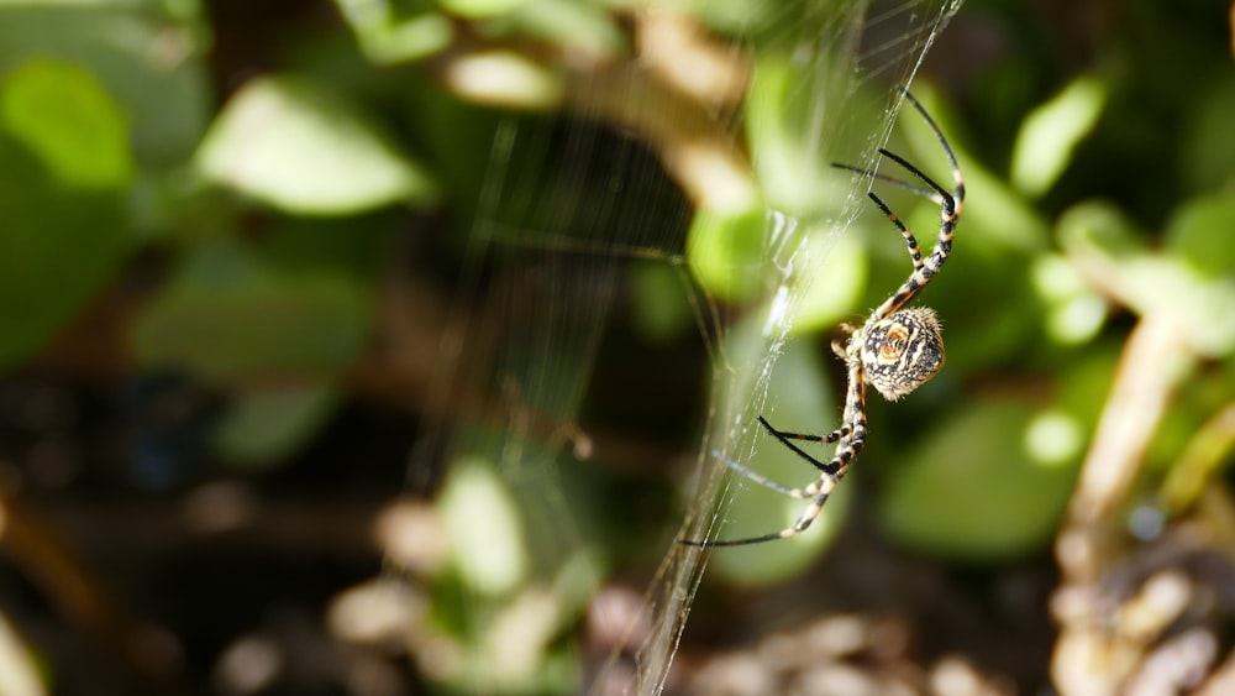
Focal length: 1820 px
Operator: In this picture, how far from the camera is the spider?
[A] 121 mm
[B] 200 mm
[C] 330 mm
Robot: B
Operator: Give me the range from the camera to the surface at (1044, 417).
[A] 326 mm
[B] 215 mm
Robot: B
Operator: Would you say the surface at (178, 68) is behind the surface at (1224, 156), depth-wise, from the camera's view?
[A] Yes
[B] No
Robot: A
Operator: Could you estimate how far the surface at (471, 67) is from the camera?
[A] 1408 mm
[B] 429 mm
[C] 777 mm
[D] 237 mm
Robot: D
Operator: distance from the surface at (471, 67) to the spider seen at (874, 349)?
[A] 134 mm
[B] 70 mm
[C] 256 mm
Robot: B
Operator: What is the true 3D distance from the surface at (1044, 417) to the surface at (178, 68)?
[A] 66 mm
[B] 122 mm
Robot: B
